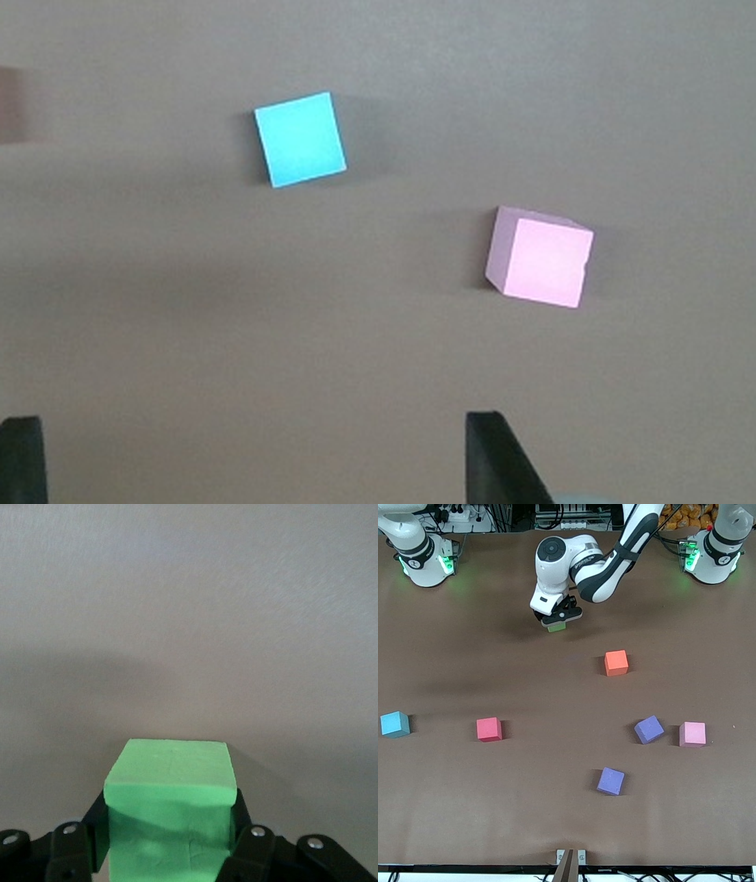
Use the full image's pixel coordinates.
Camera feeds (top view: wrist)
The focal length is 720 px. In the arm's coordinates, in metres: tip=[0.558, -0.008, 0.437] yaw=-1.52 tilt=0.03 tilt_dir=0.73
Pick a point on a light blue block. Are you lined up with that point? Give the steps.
Light blue block: at (301, 140)
Where the gripper would land: (297, 186)
Error right in the picture ≈ 0.004 m
Error up in the picture ≈ 0.042 m
Picture right, in the arm's axes = (cos(yaw), sin(yaw)) = (cos(-1.52), sin(-1.52)) = (0.051, -0.999)
Picture up, in the arm's axes = (-sin(yaw), cos(yaw)) = (0.999, 0.051)
Move = error right × picture right + error up × picture up = 0.004 × (0.051, -0.999) + 0.042 × (0.999, 0.051) = (0.042, -0.002) m
Goal = tip + move = (0.558, -0.008) + (0.042, -0.002) = (0.600, -0.010) m
Distance to move = √(0.042² + (-0.002)²) = 0.042 m
Lined up (within 0.02 m)? 0.042 ≥ 0.02, so no
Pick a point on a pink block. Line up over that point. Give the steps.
Pink block: at (540, 254)
Where the gripper would land: (297, 186)
Error right in the picture ≈ 0.187 m
Error up in the picture ≈ -0.050 m
Picture right, in the arm's axes = (cos(yaw), sin(yaw)) = (cos(-1.52), sin(-1.52)) = (0.051, -0.999)
Picture up, in the arm's axes = (-sin(yaw), cos(yaw)) = (0.999, 0.051)
Move = error right × picture right + error up × picture up = 0.187 × (0.051, -0.999) + (-0.050) × (0.999, 0.051) = (-0.040, -0.189) m
Goal = tip + move = (0.558, -0.008) + (-0.040, -0.189) = (0.518, -0.197) m
Distance to move = √((-0.040)² + (-0.189)²) = 0.193 m
Lined up to begin with (within 0.02 m)? 0.193 ≥ 0.02, so no
